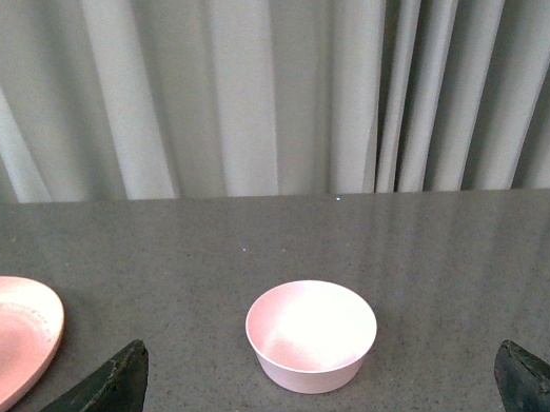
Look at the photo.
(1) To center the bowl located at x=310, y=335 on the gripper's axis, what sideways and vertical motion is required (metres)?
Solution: 0.015 to the right / 0.214 down
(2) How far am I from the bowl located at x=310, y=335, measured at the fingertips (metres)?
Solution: 0.335
